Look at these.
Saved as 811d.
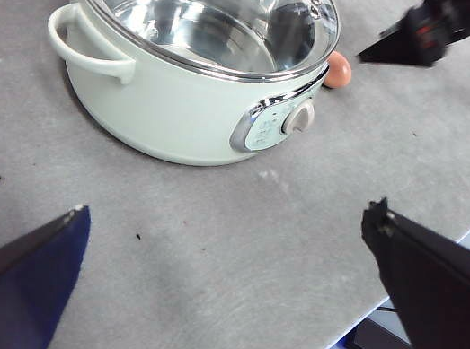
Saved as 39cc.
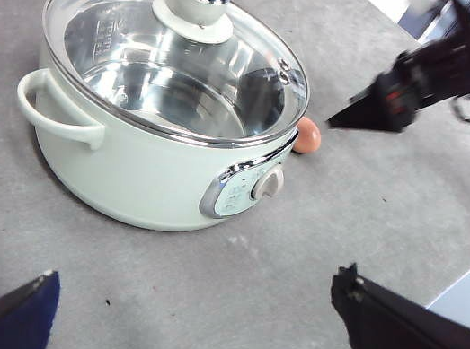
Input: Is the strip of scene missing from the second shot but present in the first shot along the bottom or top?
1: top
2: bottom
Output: 2
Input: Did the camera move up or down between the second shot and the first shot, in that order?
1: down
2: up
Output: 1
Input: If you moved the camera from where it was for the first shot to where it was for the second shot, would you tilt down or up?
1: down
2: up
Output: 2
